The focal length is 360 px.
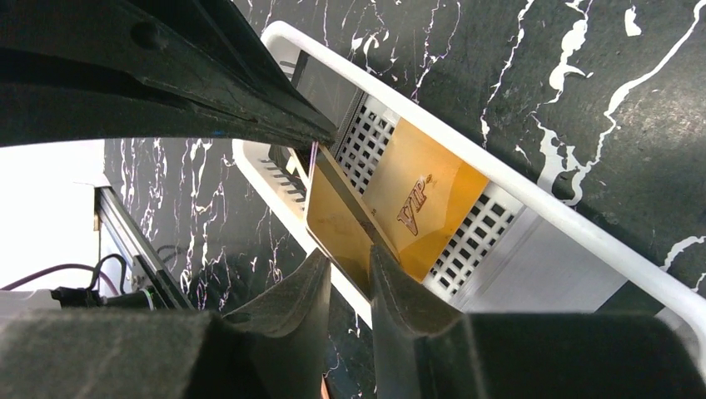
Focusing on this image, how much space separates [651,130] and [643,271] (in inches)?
2.46

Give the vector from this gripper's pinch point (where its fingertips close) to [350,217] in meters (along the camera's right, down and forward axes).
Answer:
(0.000, -0.013, 0.006)

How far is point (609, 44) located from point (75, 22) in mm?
185

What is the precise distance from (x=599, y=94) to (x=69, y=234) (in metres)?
0.868

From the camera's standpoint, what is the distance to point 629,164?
0.473 feet

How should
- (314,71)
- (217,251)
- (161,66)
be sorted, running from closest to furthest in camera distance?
(161,66) → (314,71) → (217,251)

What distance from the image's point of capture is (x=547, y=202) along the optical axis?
12.8 centimetres

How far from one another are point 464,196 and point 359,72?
81mm

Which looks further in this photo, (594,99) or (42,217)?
(42,217)

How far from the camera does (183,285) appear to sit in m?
0.465

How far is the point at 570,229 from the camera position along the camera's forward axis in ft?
0.406

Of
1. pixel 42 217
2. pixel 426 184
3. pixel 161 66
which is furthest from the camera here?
pixel 42 217

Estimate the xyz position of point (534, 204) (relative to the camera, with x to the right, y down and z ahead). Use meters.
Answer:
(0.066, 0.000, 0.131)

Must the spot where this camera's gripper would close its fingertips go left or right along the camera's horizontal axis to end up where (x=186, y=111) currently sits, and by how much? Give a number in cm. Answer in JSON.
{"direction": "left", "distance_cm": 5.6}

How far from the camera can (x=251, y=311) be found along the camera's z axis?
0.078 metres

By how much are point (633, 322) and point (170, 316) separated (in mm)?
44

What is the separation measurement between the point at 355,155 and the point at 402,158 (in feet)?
0.165

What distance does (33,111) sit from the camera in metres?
0.100

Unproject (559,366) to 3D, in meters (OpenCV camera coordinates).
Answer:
(0.017, 0.014, 0.030)

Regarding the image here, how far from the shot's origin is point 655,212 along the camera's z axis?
0.140m

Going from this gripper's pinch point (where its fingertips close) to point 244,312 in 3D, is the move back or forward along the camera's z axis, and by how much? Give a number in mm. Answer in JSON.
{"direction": "back", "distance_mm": 71}

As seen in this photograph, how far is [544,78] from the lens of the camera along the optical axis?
0.162m

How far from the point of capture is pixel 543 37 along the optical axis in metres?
0.161

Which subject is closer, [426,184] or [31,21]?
[31,21]

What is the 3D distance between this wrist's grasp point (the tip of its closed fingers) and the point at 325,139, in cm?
4.8

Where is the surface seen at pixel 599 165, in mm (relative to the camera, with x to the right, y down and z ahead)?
(104, -16, 151)
